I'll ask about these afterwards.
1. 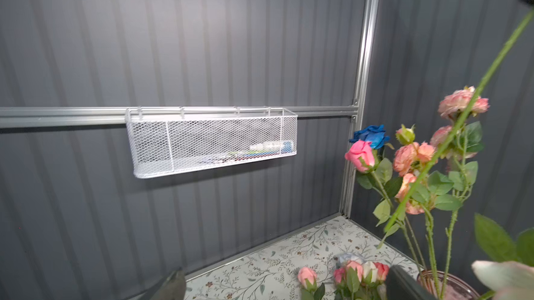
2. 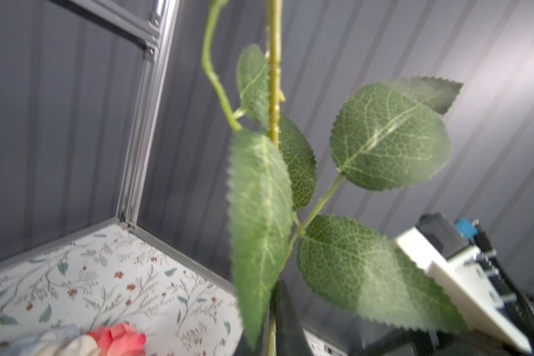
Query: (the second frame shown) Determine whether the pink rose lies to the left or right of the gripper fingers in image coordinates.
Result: Left
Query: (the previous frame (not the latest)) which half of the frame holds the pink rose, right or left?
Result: Right
